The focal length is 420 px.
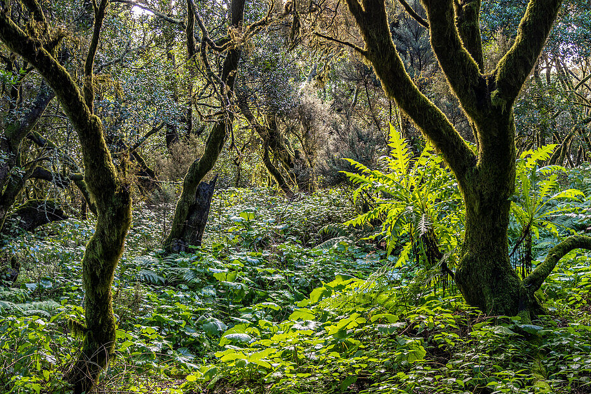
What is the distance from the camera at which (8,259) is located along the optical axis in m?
6.83

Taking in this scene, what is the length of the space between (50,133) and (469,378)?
8.52m

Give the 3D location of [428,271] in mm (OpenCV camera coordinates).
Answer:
(1246, 698, 3956)

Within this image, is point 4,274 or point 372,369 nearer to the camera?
point 372,369

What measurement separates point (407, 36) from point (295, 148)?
5.00 metres

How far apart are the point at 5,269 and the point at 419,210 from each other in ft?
20.3

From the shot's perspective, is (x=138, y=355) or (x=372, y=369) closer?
(x=372, y=369)

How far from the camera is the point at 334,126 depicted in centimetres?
1342

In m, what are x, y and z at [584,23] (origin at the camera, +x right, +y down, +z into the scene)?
(9.37, -5.63, 13.36)

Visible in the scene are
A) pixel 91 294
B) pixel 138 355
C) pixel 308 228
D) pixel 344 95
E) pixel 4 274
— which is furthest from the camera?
pixel 344 95

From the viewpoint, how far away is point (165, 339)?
460 cm

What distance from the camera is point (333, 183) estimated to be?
1217 cm

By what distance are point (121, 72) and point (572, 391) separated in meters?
8.51

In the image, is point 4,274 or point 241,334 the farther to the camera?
point 4,274

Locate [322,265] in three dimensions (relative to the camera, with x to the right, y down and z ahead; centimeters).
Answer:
(45, 113, 701)

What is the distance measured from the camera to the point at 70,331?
3762 millimetres

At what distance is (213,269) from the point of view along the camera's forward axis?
6.57m

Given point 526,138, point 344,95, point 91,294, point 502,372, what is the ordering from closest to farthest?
point 502,372, point 91,294, point 526,138, point 344,95

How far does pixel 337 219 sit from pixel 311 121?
4.98 m

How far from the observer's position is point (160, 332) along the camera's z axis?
4.70 meters

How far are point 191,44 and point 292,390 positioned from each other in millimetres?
4315

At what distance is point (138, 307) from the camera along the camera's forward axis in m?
4.95

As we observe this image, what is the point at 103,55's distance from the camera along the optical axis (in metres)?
7.88
